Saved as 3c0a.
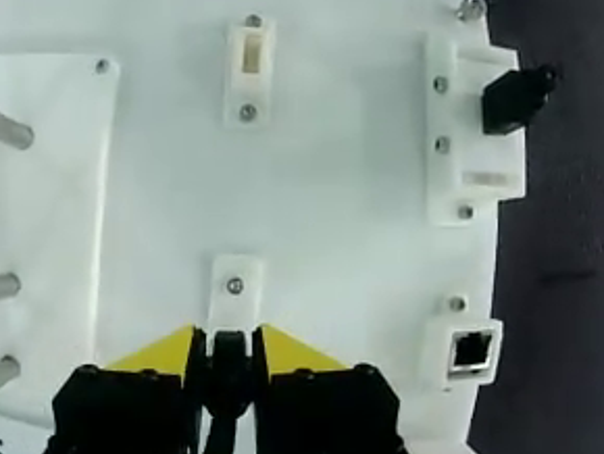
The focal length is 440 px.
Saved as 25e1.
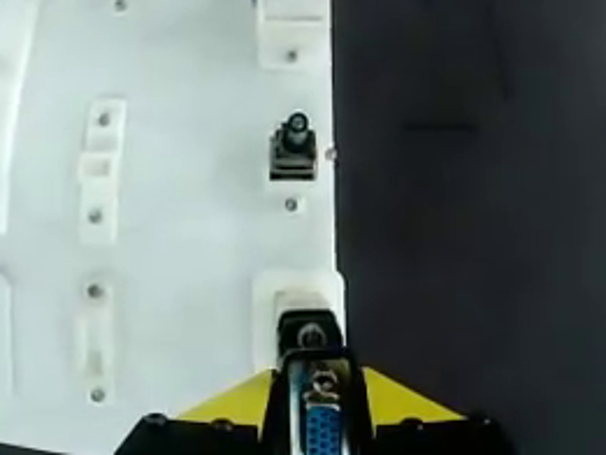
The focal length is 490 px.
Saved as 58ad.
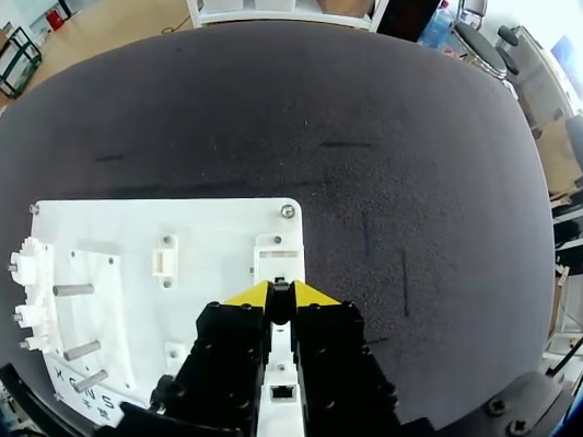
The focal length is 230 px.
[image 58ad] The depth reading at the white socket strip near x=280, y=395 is 11.7 cm.
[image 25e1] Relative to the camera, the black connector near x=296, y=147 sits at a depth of 16.9 cm.
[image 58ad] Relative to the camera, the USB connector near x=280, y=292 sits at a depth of 10.1 cm.
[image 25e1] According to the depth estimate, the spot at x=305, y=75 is 19.6 cm from the camera.
